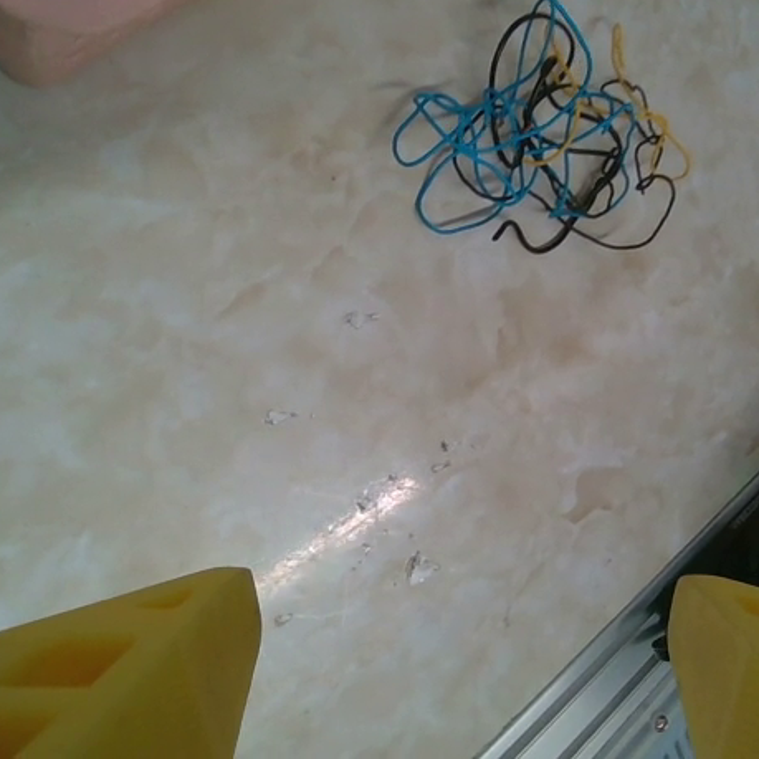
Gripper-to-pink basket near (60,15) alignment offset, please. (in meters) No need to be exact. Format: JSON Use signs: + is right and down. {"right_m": -0.09, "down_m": -0.08}
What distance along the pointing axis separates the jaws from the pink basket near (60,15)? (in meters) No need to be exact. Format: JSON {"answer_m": 0.09}
